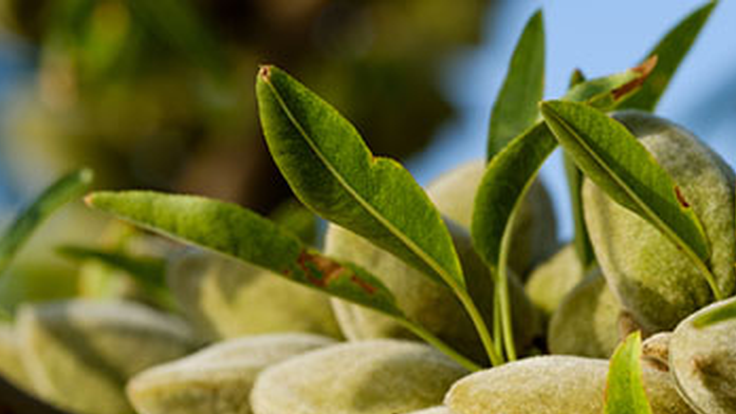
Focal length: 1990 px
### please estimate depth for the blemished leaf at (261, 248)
11.8 inches

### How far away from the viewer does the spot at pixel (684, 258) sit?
11.2 inches

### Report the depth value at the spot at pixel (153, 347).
14.8 inches

